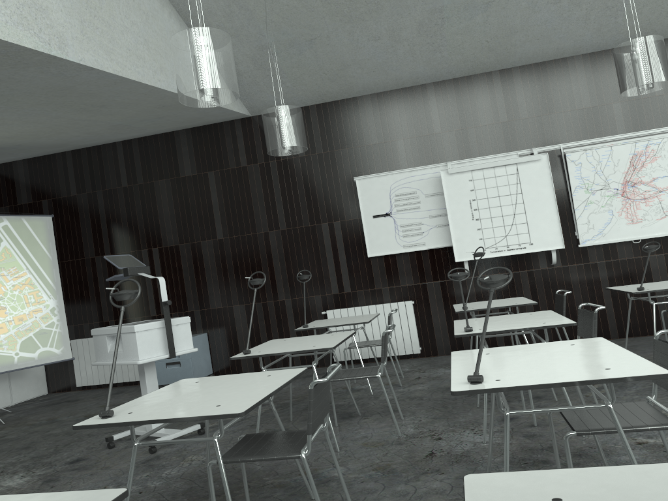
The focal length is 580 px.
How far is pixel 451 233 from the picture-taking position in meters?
6.62

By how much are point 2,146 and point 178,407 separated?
226 inches

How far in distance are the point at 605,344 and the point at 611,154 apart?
4.56 meters

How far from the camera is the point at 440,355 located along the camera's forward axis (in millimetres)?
6852

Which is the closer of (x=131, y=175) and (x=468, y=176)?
(x=468, y=176)

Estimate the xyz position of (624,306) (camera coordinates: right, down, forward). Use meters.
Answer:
(3.24, 0.63, 6.45)

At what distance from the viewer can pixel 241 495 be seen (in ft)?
10.2

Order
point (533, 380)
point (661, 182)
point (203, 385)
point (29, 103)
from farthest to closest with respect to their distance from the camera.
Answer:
point (661, 182), point (29, 103), point (203, 385), point (533, 380)

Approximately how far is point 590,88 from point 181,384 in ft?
19.1

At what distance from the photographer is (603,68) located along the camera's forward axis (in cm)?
660

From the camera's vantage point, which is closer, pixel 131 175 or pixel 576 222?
pixel 576 222

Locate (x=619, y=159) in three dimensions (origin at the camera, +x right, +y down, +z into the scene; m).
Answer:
(3.14, -1.00, 6.36)

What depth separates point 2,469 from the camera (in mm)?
4258

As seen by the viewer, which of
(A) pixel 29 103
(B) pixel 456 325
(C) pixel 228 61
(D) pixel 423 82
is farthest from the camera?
(D) pixel 423 82

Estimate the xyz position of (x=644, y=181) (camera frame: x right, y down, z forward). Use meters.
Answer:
(3.40, -0.75, 6.32)

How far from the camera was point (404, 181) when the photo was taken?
6.94 metres

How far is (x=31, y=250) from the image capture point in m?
6.90

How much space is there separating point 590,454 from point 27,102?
15.7ft

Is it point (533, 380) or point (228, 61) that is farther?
point (228, 61)

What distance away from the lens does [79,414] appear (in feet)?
19.9

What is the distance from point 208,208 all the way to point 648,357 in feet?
17.1

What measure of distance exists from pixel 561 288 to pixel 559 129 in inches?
71.6

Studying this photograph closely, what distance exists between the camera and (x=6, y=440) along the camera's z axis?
5.26 metres
